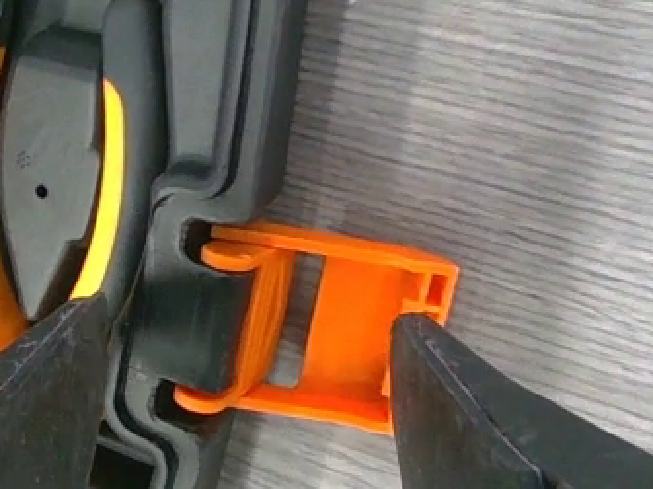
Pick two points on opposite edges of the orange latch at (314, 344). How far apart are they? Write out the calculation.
Real span ≈ 3.7 cm
Edge pixels: (301, 417), (335, 233)
Span in the image = √((335 - 301)² + (417 - 233)²) = 187 px
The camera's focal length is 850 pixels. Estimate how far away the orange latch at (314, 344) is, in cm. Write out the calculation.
Distance = focal length × real span / span in the image = 850 × 3.7 / 187 = 16.8 cm
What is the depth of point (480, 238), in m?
0.165
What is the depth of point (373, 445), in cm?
17.9
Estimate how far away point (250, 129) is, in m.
0.147
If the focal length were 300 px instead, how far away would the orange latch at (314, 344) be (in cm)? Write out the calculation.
Distance = focal length × real span / span in the image = 300 × 3.7 / 187 = 5.9 cm
